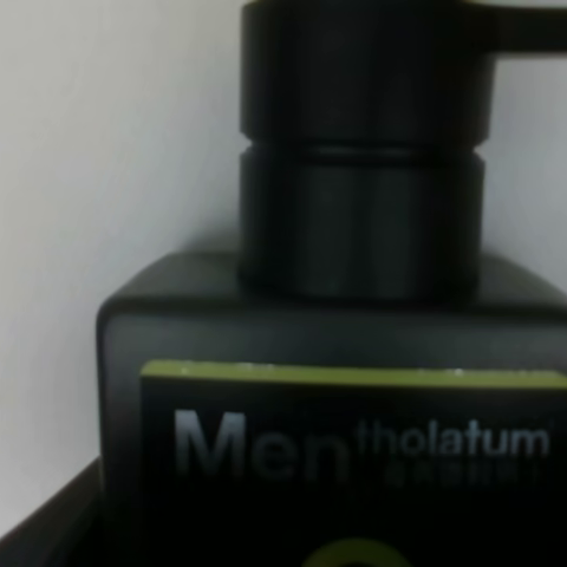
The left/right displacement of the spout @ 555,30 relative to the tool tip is 0.02 m to the right.
